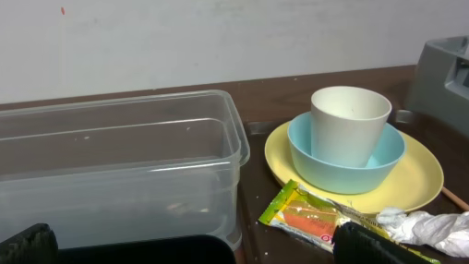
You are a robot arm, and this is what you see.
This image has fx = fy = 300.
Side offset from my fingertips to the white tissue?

right 21.0cm

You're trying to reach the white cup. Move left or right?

right

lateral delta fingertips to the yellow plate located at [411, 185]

right 22.5cm

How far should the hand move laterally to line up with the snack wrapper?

right 10.6cm

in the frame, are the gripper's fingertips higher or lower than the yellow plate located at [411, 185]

lower

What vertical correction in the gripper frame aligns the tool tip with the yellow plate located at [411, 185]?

down 11.1cm

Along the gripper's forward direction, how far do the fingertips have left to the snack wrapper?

roughly 15.2cm

